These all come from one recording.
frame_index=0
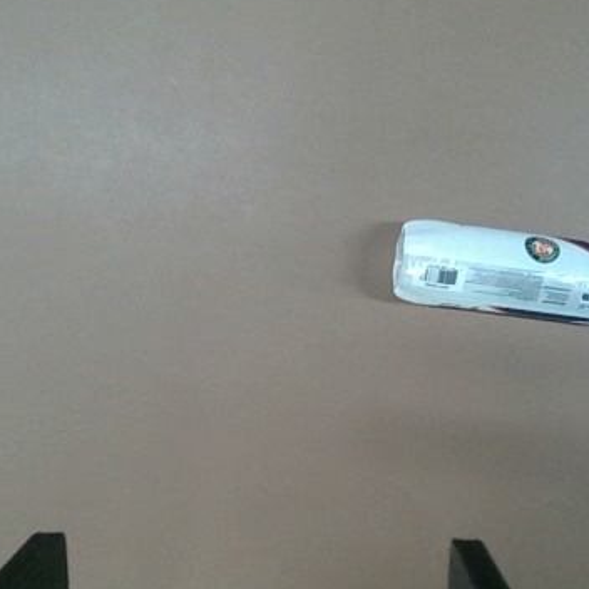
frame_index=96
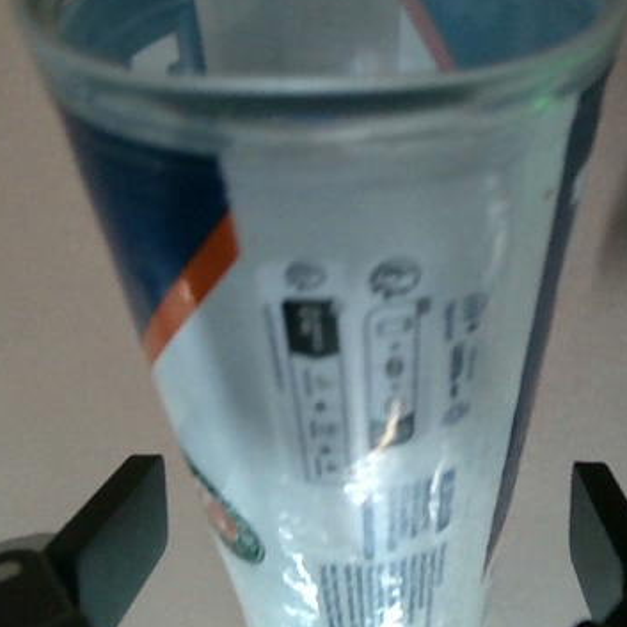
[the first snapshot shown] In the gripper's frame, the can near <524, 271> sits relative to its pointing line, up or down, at 7.8 cm up.
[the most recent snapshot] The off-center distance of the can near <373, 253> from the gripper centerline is 0.6 cm right.
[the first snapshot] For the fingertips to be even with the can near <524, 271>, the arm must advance 39.3 cm.
